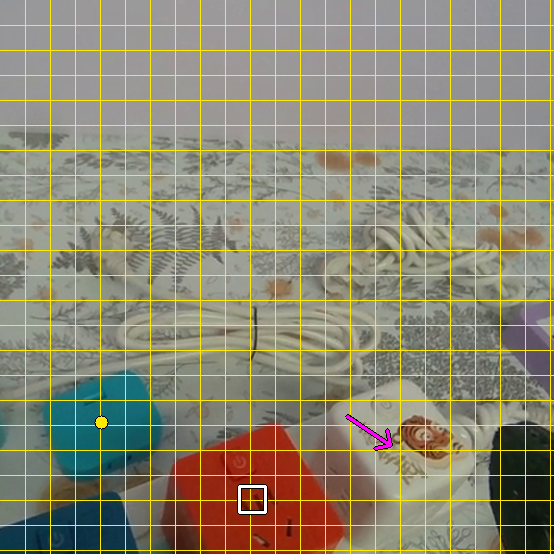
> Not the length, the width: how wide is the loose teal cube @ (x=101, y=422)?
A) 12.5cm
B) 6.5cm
B
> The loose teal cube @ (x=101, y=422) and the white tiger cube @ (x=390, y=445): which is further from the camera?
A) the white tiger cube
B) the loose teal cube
B
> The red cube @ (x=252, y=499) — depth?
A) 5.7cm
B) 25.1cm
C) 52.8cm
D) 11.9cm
B
